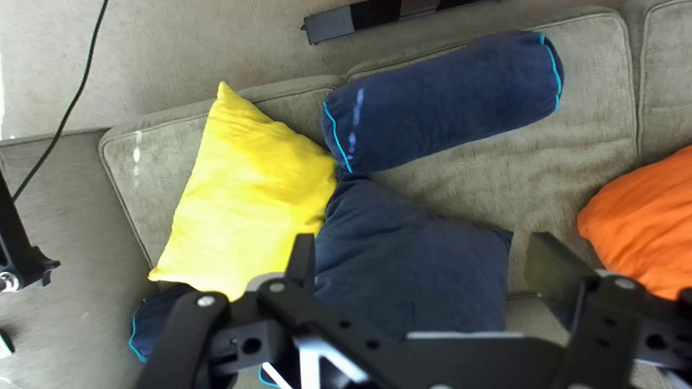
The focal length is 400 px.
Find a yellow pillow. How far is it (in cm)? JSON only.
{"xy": [253, 194], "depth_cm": 73.6}
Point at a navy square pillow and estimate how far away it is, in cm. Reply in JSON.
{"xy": [411, 265], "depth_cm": 67.3}
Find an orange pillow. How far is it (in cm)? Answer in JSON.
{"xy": [648, 215], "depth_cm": 71.6}
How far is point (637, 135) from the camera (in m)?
0.81
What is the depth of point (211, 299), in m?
0.11
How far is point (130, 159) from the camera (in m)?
0.89
